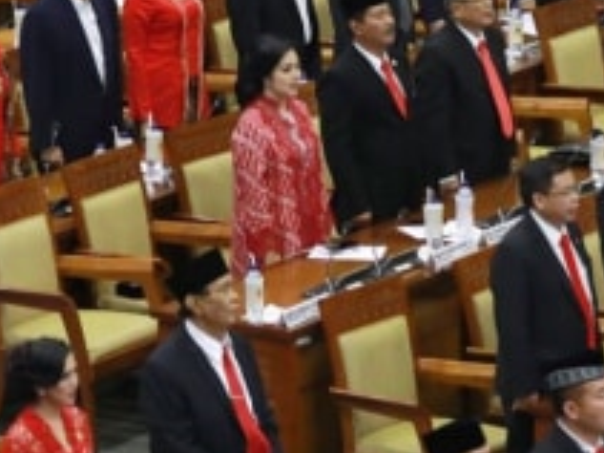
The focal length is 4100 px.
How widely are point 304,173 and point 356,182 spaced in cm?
63

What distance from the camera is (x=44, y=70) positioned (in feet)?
53.7

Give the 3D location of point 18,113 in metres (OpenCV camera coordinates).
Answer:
(-1.19, -0.48, 17.25)

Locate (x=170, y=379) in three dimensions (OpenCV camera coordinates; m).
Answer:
(-0.42, 0.48, 12.99)

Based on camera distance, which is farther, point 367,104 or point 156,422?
point 367,104

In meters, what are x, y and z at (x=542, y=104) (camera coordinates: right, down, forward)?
(1.00, -0.51, 17.12)

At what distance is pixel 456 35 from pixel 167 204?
4.29ft

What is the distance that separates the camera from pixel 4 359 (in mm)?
14872

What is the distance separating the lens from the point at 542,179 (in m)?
14.0

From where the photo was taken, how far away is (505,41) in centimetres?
1770

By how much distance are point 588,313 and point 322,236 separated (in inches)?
57.2

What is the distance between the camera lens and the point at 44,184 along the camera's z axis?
51.4 ft

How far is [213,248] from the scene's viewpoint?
1550 centimetres

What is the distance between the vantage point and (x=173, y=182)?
627 inches

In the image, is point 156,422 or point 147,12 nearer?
point 156,422

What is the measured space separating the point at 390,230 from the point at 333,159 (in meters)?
0.37

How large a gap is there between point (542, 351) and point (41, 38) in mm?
3128

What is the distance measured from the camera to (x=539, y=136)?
17.8m

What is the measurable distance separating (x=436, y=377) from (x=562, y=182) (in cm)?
95

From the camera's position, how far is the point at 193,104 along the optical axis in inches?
659
